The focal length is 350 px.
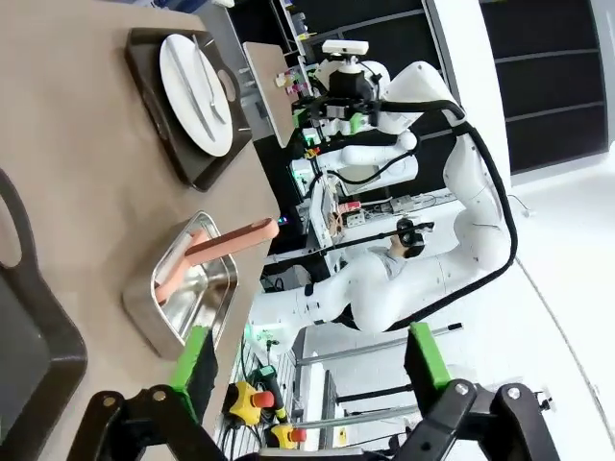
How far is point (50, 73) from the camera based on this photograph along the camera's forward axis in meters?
0.274

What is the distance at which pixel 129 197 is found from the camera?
384 mm

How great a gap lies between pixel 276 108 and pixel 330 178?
92.4 centimetres

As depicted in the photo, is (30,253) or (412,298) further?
(412,298)

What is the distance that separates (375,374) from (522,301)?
1554mm

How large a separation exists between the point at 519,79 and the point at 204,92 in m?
4.949

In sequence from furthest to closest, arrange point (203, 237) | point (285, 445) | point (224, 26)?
point (224, 26), point (285, 445), point (203, 237)

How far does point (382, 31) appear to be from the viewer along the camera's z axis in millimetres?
3959

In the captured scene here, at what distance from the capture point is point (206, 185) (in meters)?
0.550

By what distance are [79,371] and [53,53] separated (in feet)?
1.093

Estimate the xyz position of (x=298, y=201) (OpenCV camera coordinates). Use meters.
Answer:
(-0.046, -0.195, 1.964)

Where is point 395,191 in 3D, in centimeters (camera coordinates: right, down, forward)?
(130.8, -65.2, 501.4)

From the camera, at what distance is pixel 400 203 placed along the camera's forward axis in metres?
4.876

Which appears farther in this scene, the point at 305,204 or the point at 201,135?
the point at 305,204

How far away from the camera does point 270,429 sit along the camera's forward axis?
830mm

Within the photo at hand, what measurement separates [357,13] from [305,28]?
71.8 cm

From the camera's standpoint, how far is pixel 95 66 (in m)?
0.351

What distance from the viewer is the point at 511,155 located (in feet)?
14.713

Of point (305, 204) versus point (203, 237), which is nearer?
point (203, 237)

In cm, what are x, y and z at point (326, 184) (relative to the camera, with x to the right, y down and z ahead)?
(14.4, -37.5, 255.2)

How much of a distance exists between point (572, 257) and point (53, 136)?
408.5cm

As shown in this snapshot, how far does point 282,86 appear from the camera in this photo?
7.011 feet

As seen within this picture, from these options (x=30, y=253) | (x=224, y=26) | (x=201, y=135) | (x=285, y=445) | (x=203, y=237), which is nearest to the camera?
(x=30, y=253)
